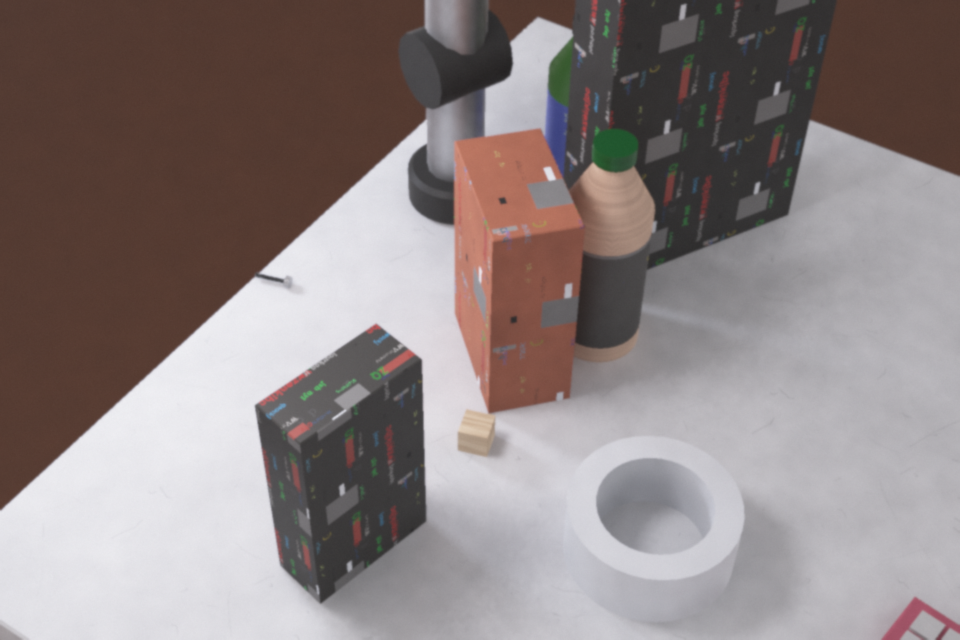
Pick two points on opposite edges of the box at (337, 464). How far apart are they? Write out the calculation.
Real size ≈ 10.3 cm
Edge pixels: (266, 476), (424, 451)
Apparent size = √((424 − 266)² + (476 − 451)²) = 160 px
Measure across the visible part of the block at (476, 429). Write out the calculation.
Real size ≈ 3.0 cm
Edge pixels: (471, 453), (481, 412)
Apparent size = √((481 − 471)² + (453 − 412)²) = 42 px
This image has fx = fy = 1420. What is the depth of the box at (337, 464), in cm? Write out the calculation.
Depth = focal length × real size ÷ apparent size = 1420 × 10.3 ÷ 160 = 91.4 cm
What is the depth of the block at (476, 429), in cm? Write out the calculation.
Depth = focal length × real size ÷ apparent size = 1420 × 3.0 ÷ 42 = 101.4 cm
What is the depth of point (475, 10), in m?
1.024
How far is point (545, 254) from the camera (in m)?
0.915
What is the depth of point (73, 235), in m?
2.427
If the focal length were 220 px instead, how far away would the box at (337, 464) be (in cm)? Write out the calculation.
Depth = focal length × real size ÷ apparent size = 220 × 10.3 ÷ 160 = 14.2 cm
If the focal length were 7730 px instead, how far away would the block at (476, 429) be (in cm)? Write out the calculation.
Depth = focal length × real size ÷ apparent size = 7730 × 3.0 ÷ 42 = 552.1 cm
